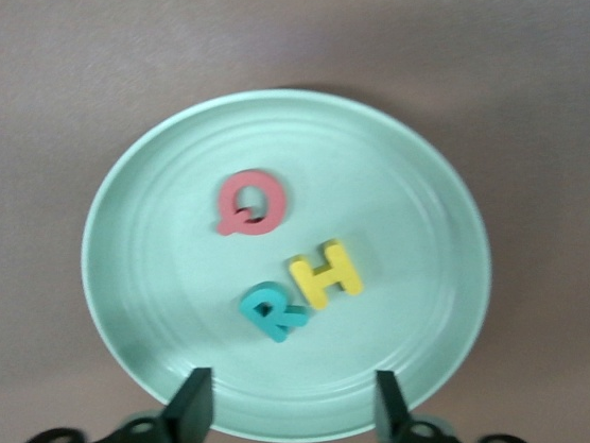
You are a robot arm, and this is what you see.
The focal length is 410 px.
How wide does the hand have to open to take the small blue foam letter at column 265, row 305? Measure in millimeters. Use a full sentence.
The small blue foam letter at column 265, row 305 is roughly 31 millimeters across.

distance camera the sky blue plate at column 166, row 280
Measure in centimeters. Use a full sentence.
The sky blue plate at column 166, row 280 has a depth from the camera of 22.5 centimeters.

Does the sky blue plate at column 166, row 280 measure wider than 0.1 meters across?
Yes.

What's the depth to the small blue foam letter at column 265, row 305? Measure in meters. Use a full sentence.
From the lens, the small blue foam letter at column 265, row 305 is about 0.228 meters away.

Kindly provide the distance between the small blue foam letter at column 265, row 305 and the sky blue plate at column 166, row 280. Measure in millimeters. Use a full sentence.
The segment joining the small blue foam letter at column 265, row 305 and the sky blue plate at column 166, row 280 has a length of 56 millimeters.

